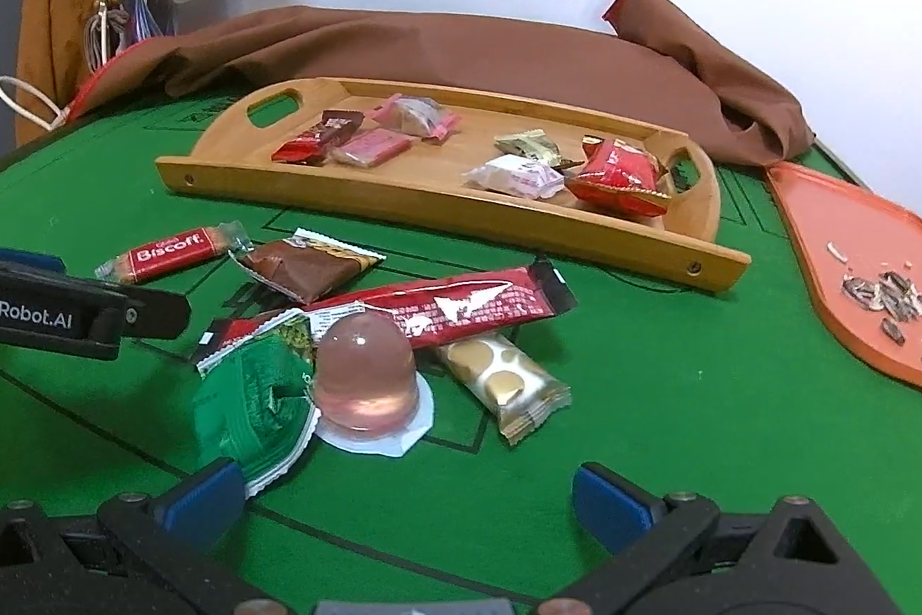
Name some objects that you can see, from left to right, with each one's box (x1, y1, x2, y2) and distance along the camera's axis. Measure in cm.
- long red snack wrapper: [94, 221, 253, 284]; 26.2 cm
- wooden tray: [156, 78, 751, 291]; 27.7 cm
- green candy wrapper: [193, 317, 320, 497]; 15.7 cm
- long red snack wrapper: [194, 258, 576, 367]; 20.0 cm
- brown candy wrapper: [234, 229, 385, 305]; 23.2 cm
- shiny red snack packet: [271, 110, 364, 165]; 33.8 cm
- pink candy wrapper: [330, 128, 414, 169]; 35.1 cm
- pink candy wrapper: [366, 94, 460, 143]; 37.8 cm
- beige candy wrapper: [437, 333, 572, 446]; 18.0 cm
- white candy wrapper: [462, 154, 566, 199]; 29.7 cm
- shiny red snack packet: [567, 137, 672, 218]; 28.2 cm

